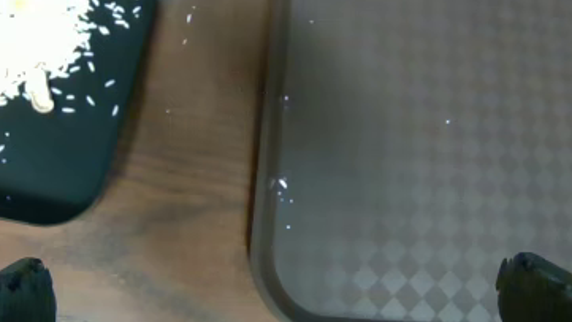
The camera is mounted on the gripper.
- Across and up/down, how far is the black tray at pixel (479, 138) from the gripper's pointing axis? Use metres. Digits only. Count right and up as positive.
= [0.137, -0.101]
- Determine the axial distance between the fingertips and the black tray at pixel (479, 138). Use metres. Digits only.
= 0.226
